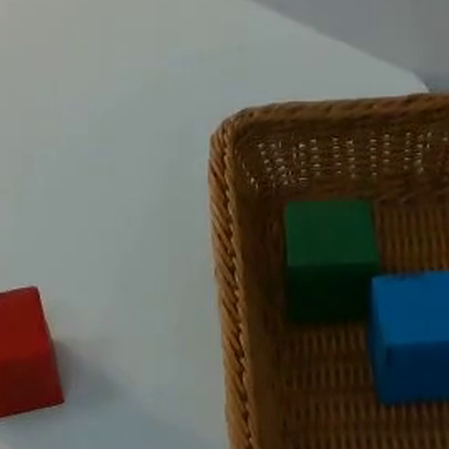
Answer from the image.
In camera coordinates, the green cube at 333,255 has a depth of five hundred forty-eight millimetres.
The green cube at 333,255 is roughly forty-nine millimetres across.
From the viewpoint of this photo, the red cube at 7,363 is five hundred thirty-three millimetres away.
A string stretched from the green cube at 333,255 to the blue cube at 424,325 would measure sixty-seven millimetres.
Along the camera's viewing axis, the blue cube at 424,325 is five hundred thirteen millimetres out.
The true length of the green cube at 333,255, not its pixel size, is sixty-nine millimetres.
